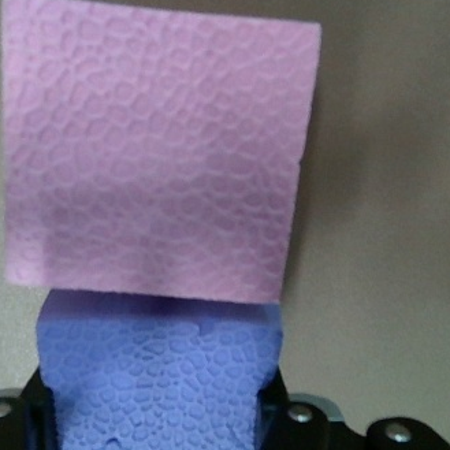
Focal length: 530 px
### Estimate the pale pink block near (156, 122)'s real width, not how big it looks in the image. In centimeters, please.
5.8 cm, roughly.

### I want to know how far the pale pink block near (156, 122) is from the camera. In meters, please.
I'd estimate 0.103 m.

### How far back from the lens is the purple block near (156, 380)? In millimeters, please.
I'd say 123 mm.

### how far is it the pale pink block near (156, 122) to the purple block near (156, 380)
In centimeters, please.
My estimate is 6.1 cm.

